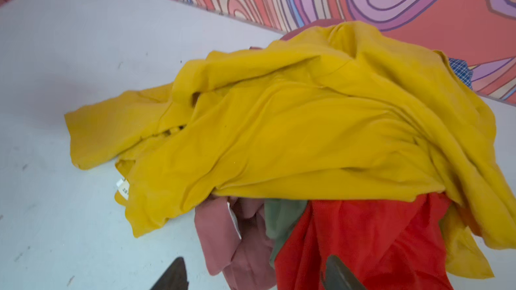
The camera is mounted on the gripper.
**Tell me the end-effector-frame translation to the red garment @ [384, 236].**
right by 4.2 inches, down by 2.2 inches, forward by 2.5 inches

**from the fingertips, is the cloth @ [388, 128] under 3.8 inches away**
no

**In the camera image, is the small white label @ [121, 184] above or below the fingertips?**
above

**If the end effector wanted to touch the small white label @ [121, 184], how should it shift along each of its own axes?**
left by 6.5 inches, down by 3.3 inches, forward by 6.7 inches

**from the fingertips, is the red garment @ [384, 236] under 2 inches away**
no

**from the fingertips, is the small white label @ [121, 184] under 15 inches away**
yes

